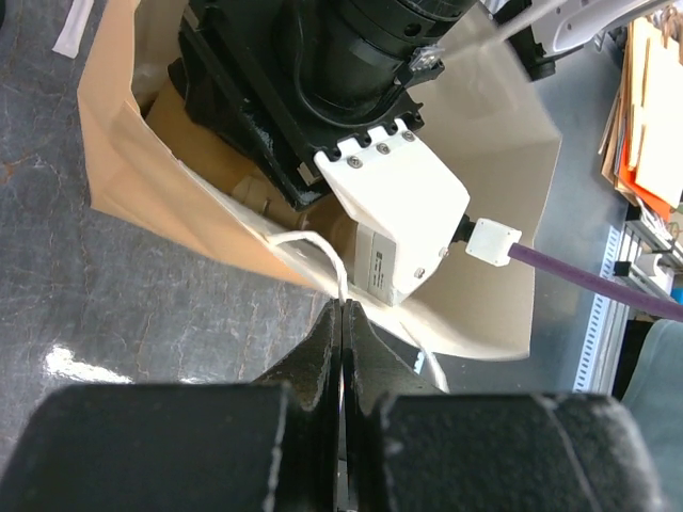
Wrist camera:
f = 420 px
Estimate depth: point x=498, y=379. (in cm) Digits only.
59.1

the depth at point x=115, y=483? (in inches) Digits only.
1.2

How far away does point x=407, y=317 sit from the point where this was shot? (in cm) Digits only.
19.8

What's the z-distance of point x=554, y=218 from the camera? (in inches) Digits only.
26.2

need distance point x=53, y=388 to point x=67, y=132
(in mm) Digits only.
202

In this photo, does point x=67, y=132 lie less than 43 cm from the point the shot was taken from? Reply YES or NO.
YES

